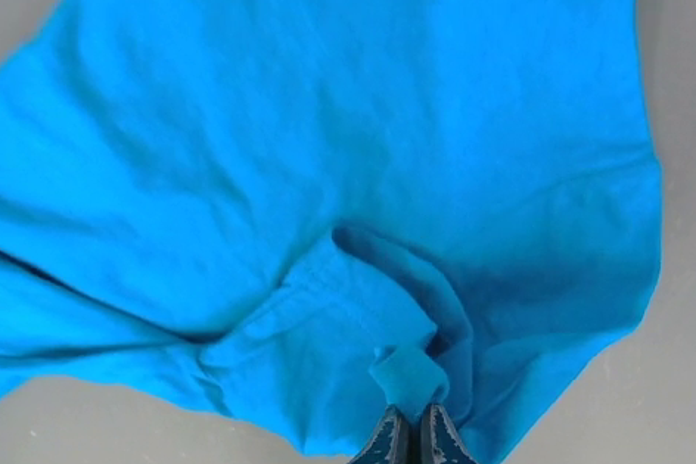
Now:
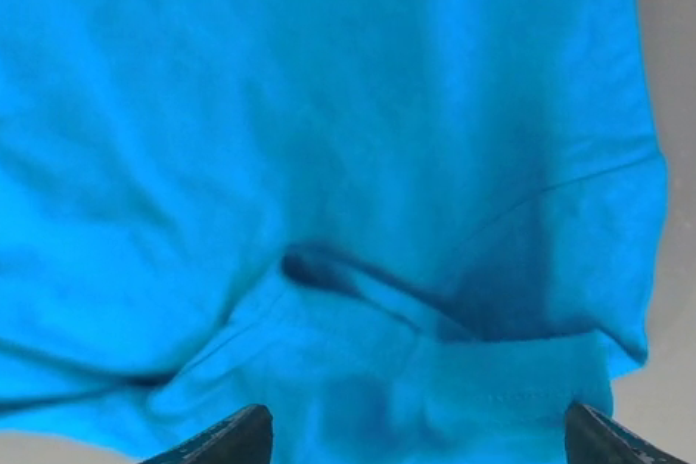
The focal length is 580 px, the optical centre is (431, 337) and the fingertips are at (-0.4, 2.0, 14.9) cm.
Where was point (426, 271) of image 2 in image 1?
[454, 249]
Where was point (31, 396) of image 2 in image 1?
[105, 344]
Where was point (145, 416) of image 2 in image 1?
[198, 368]
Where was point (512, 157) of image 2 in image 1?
[531, 157]
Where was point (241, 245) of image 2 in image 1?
[300, 218]
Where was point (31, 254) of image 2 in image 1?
[122, 220]
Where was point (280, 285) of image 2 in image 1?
[331, 249]
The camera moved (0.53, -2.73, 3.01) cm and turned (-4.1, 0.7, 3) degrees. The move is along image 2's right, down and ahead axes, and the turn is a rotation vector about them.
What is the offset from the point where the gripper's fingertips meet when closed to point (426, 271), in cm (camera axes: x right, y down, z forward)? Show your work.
Match in image 1: (454, 249)
Lens distortion: small
With the camera's turn undone = (454, 249) rotated by (4.1, -0.7, -3) degrees = (441, 205)
Parallax in y = 205 − 271 = -66 px
Pixels from centre = 205 − 337 = -132 px
Depth = (focal length × move down − pixels from centre × move ahead) ÷ parallax = (580 × (-2.73) − (-132) × 3.01) ÷ (-66) = (-1583.4 − (-397.32)) ÷ (-66) = -1186.08 ÷ (-66) = 18.0 cm
Right of the camera = (x − centre x) × depth ÷ focal length = (426 − 431) × 18.0 ÷ 580 = -0.2 cm
Down from the camera = (y − centre y) × depth ÷ focal length = (271 − 337) × 18.0 ÷ 580 = -2.0 cm
Offset = (right, down, depth) − fingertips = (-0.2, -2.0, 18.0) − (-0.4, 2.0, 14.9) = (0.2, -4.0, 3.1) cm
If I closed now, would that point be between the fingertips? no
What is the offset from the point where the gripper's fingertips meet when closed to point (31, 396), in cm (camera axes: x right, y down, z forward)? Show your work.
Match in image 1: (105, 344)
Lens distortion: small
With the camera's turn undone = (105, 344) rotated by (4.1, -0.7, -3) degrees = (95, 320)
Parallax in y = 320 − 396 = -76 px
Pixels from centre = 320 − 337 = -17 px
Depth = (focal length × move down − pixels from centre × move ahead) ÷ parallax = (580 × (-2.73) − (-17) × 3.01) ÷ (-76) = (-1583.4 − (-51.17)) ÷ (-76) = -1532.23 ÷ (-76) = 20.2 cm
Right of the camera ≈ -14.2 cm
Down from the camera ≈ 2.1 cm
Offset = (right, down, depth) − fingertips = (-14.2, 2.1, 20.2) − (-0.4, 2.0, 14.9) = (-13.8, 0.1, 5.3) cm
If I closed now, would that point be between the fingertips? no
